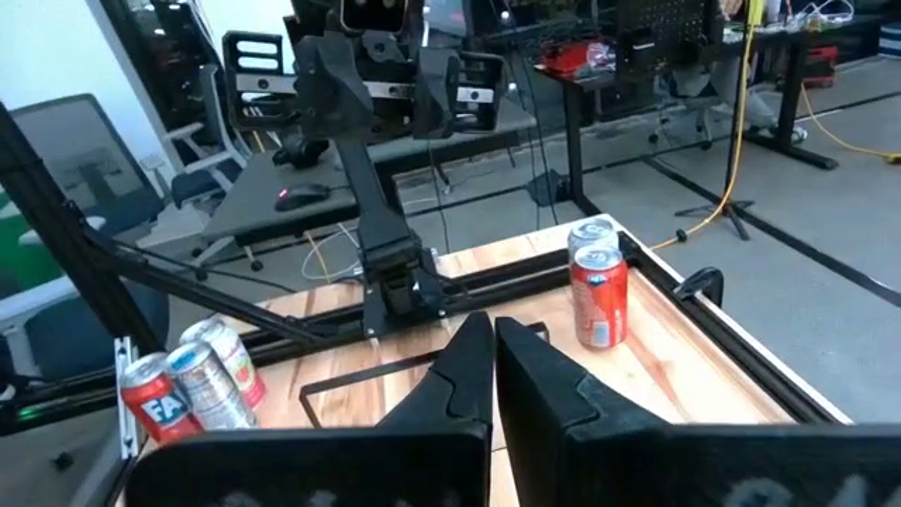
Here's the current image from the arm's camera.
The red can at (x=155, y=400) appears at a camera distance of 50.4cm.
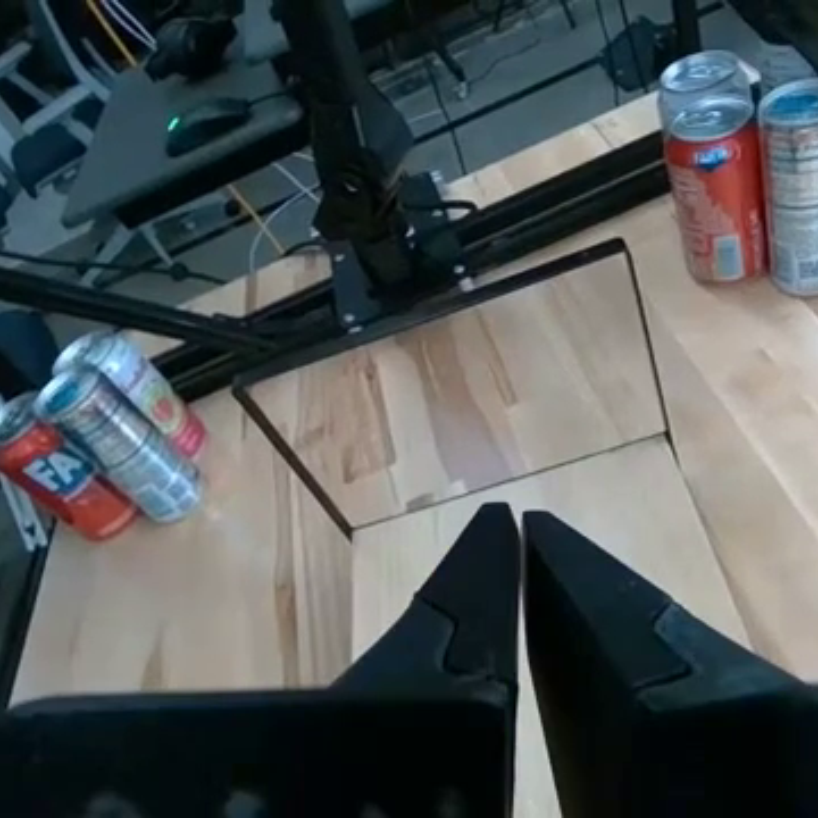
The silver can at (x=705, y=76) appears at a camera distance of 52.7cm.
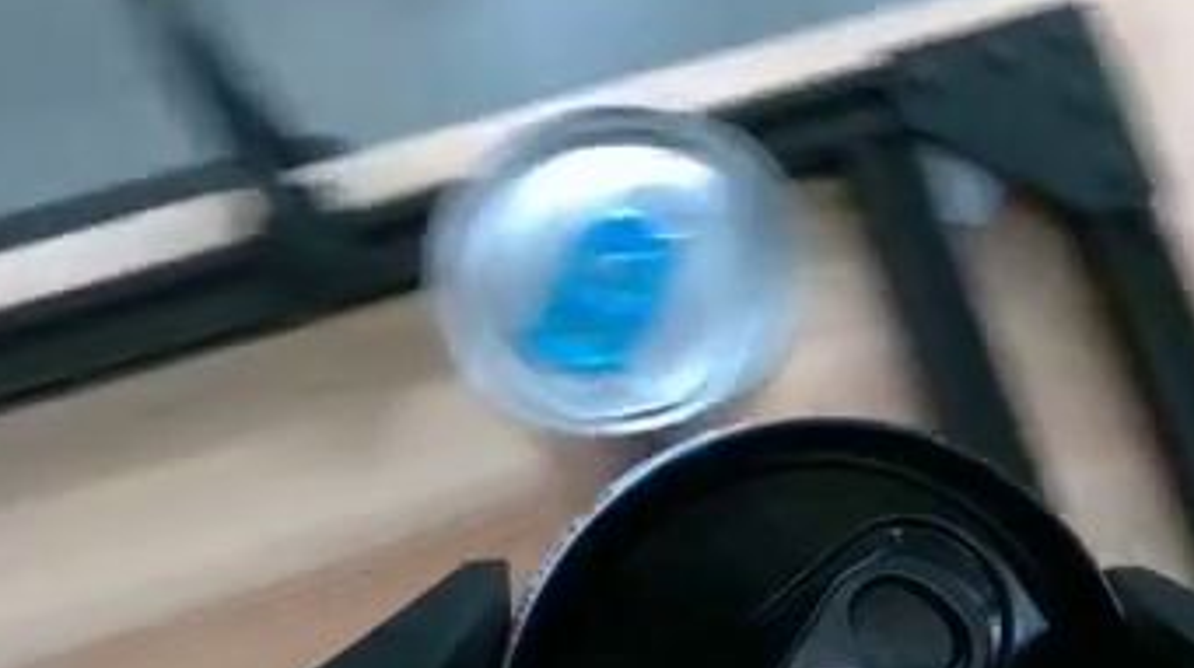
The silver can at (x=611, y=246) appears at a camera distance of 17.2cm.
